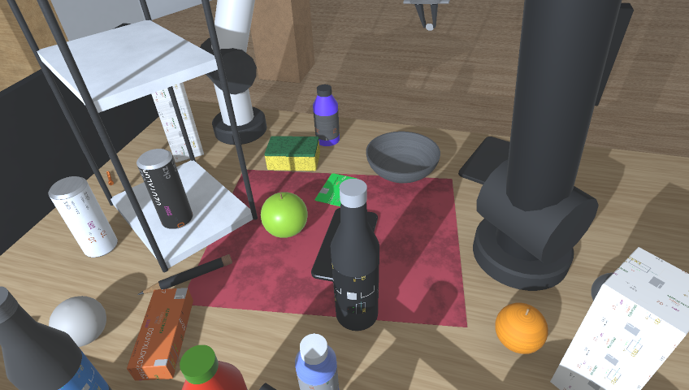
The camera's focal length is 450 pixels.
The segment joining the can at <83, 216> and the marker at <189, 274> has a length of 183 mm.
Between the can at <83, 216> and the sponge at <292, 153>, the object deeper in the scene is the sponge.
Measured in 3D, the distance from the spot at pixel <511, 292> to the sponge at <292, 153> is 466 mm.
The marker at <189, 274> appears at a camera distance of 681 mm.
